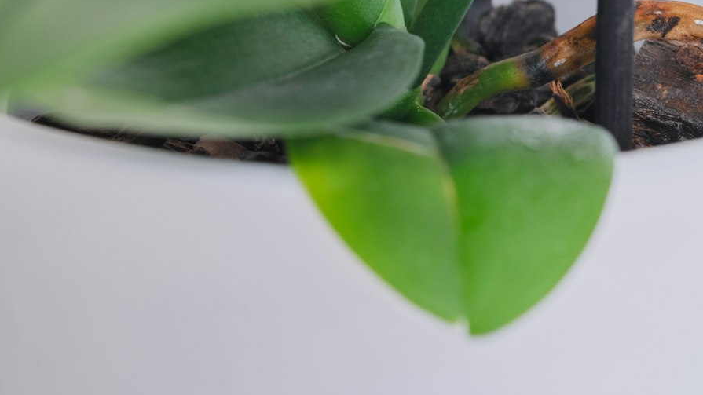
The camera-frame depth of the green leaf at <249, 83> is 0.299 metres.
